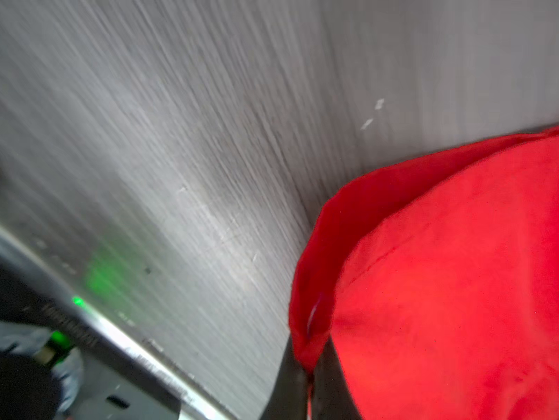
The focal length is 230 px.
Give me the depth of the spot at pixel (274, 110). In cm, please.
Somewhere near 10.9 cm.
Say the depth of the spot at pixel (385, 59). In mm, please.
It's about 106 mm away.
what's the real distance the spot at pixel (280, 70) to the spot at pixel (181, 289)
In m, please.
Somewhere around 0.122 m.
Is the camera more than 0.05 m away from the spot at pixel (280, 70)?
yes
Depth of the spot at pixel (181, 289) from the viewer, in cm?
Close to 14.4 cm.
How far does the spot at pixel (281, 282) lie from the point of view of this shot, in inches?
That's 6.0 in.
